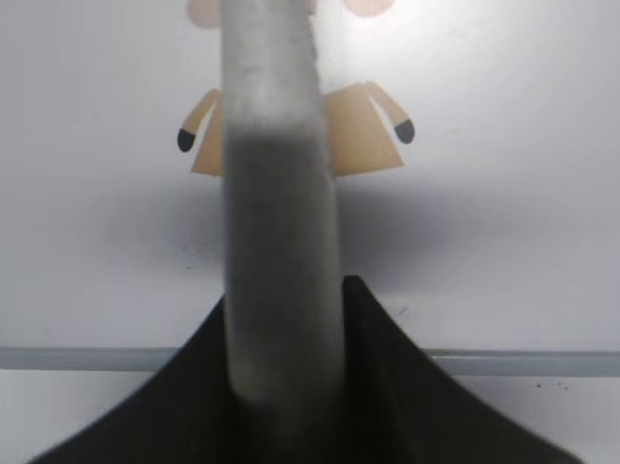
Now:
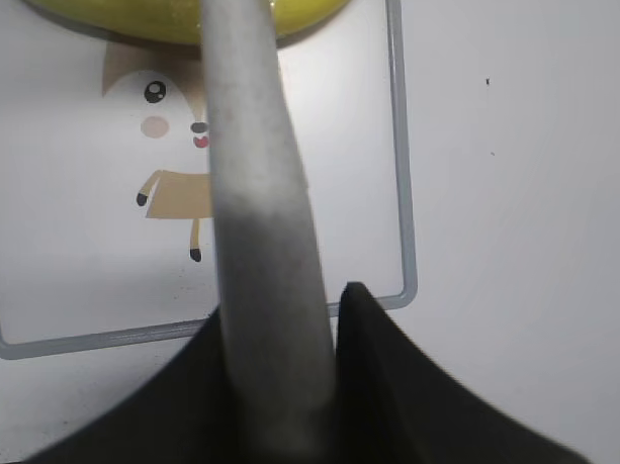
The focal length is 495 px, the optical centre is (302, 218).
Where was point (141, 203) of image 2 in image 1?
[184, 147]
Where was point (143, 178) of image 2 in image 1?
[189, 104]
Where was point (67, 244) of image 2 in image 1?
[72, 211]
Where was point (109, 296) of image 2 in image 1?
[138, 300]
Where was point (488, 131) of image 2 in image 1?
out of view
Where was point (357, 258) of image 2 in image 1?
[587, 273]
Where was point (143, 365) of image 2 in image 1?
hidden
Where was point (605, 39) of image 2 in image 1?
out of view
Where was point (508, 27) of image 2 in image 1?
out of view
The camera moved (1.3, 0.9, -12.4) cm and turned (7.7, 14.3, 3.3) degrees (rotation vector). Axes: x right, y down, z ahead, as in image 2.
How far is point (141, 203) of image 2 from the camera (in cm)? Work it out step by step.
Same point in image 1: (184, 147)
Lens distortion: small
With the camera's turn undone = (184, 147) rotated by (-7.7, -14.3, -3.3) degrees = (41, 222)
Disparity in x = 41 - 141 = -100 px
Pixels from centre = 41 - 302 = -261 px
Depth = (focal length * move right - pixels from centre * move ahead) / disparity = (495 * 1.3 - (-261) * (-12.4)) / (-100) = (643.5 - 3236.4) / (-100) = -2592.9 / (-100) = 25.9 cm
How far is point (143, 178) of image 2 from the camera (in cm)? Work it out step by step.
Same point in image 1: (189, 104)
Lens distortion: small
With the camera's turn undone = (189, 104) rotated by (-7.7, -14.3, -3.3) degrees = (47, 176)
Disparity in x = 47 - 143 = -96 px
Pixels from centre = 47 - 302 = -255 px
Depth = (focal length * move right - pixels from centre * move ahead) / disparity = (495 * 1.3 - (-255) * (-12.4)) / (-96) = (643.5 - 3162) / (-96) = -2518.5 / (-96) = 26.2 cm
